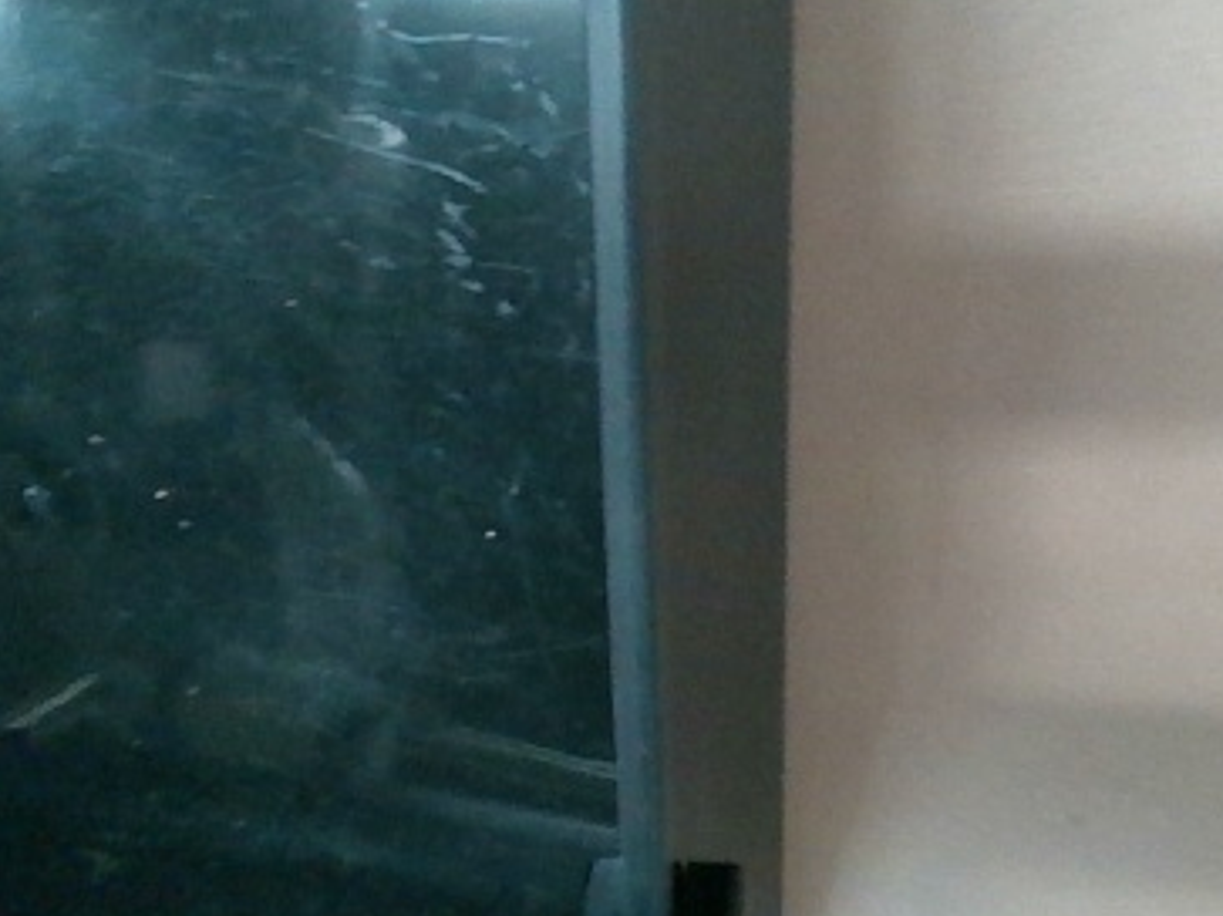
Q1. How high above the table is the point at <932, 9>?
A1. Approximately 0.0 inches

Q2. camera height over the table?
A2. Approximately 8.0 inches

